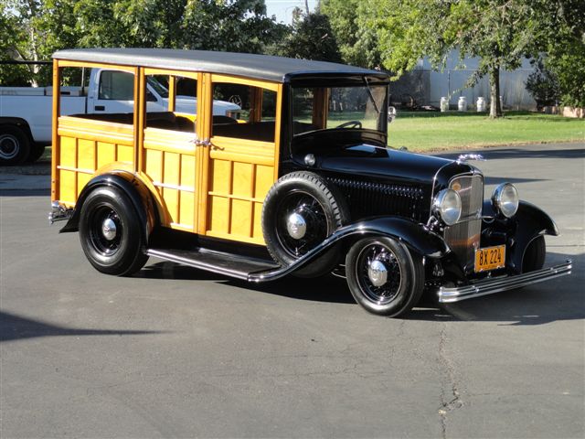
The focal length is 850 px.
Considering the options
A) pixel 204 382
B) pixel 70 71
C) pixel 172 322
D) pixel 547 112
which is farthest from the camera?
pixel 547 112

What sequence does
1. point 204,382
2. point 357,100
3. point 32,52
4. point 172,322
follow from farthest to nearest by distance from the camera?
point 32,52 > point 357,100 > point 172,322 > point 204,382

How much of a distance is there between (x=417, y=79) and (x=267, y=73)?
41656mm

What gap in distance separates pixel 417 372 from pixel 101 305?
292 cm

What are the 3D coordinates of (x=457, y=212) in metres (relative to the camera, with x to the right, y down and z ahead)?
(1.30, -0.05, 6.69)

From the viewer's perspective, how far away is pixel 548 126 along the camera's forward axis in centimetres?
3253

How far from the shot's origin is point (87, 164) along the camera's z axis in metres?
8.52

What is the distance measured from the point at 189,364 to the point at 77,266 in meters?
3.37

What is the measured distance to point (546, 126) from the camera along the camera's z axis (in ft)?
107

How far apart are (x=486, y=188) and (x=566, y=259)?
17.2 ft

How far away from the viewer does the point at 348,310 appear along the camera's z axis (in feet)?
22.9

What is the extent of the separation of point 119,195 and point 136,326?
5.82ft

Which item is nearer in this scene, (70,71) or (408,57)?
(70,71)

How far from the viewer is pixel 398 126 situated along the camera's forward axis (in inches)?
1257

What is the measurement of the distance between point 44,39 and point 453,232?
20.4 meters

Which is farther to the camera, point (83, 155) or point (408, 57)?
point (408, 57)

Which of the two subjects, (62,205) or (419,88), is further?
(419,88)

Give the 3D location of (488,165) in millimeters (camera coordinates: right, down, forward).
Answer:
(4213, -1169, 18266)

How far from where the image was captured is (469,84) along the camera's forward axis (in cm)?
3145

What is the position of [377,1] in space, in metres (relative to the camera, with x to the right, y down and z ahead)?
(5.05, -13.02, 50.75)

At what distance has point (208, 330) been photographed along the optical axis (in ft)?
21.1

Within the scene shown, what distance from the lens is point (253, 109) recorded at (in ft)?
28.9

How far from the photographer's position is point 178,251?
308 inches
